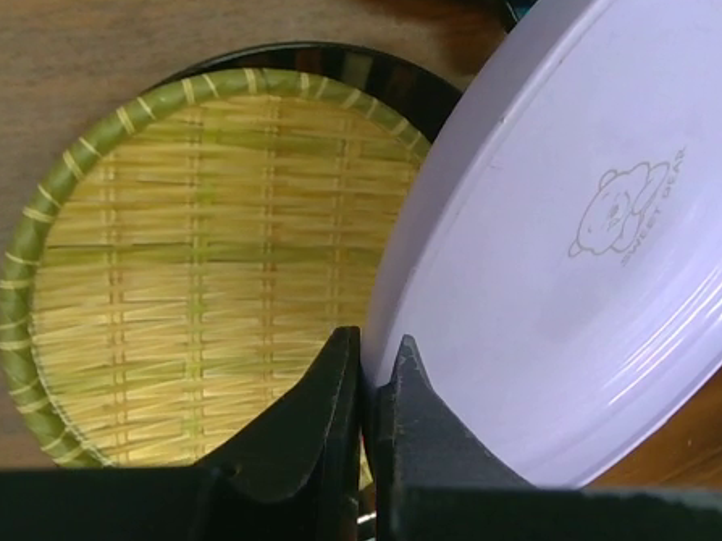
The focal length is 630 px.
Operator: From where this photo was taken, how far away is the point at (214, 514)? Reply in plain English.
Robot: 3.8 cm.
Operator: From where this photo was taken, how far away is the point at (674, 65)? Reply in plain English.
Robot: 14.7 cm.
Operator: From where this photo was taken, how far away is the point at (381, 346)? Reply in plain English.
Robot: 11.4 cm.
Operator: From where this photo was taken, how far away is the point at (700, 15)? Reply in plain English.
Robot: 13.8 cm.
